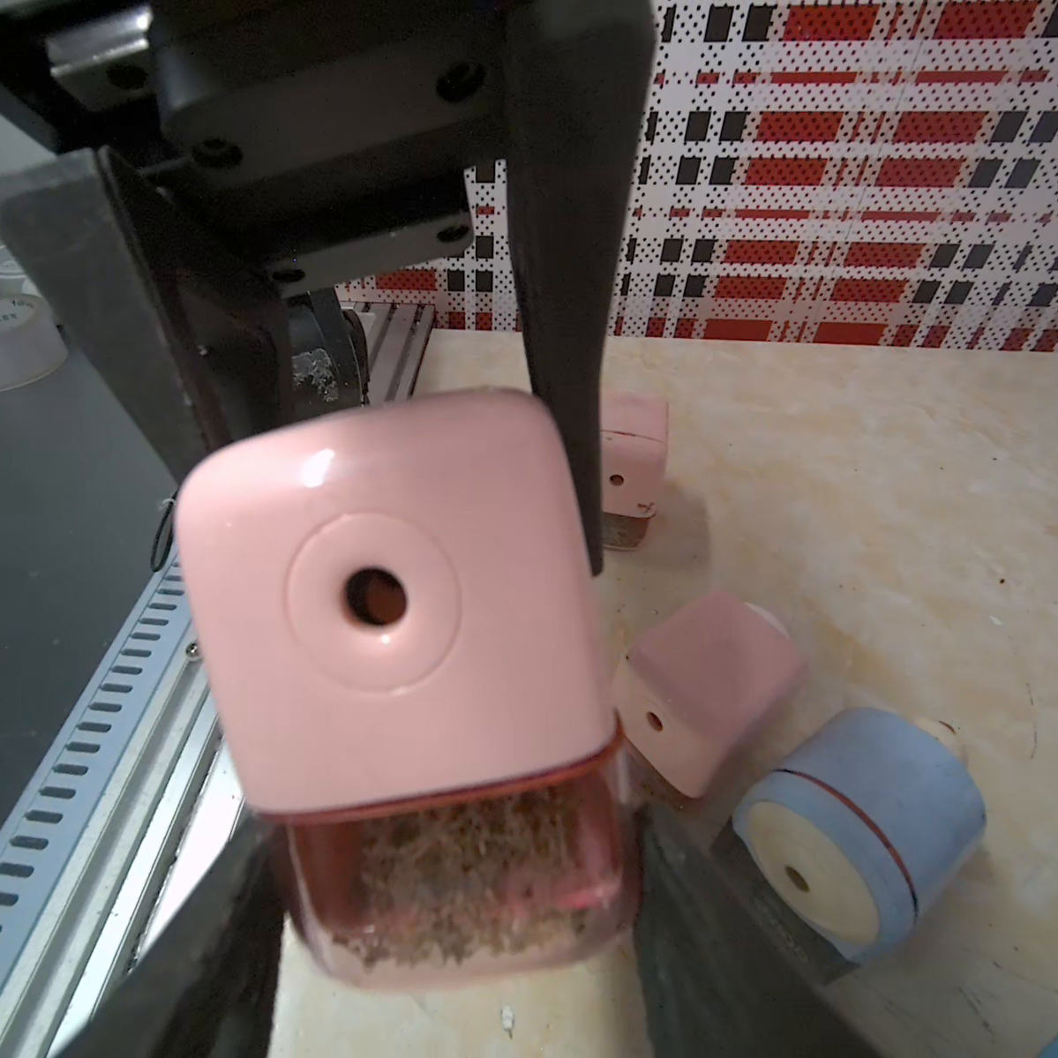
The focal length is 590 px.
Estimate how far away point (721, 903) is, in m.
0.07
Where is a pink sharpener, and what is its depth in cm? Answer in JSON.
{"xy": [712, 666], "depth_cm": 24.9}
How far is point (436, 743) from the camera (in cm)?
7.5
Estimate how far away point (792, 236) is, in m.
0.58
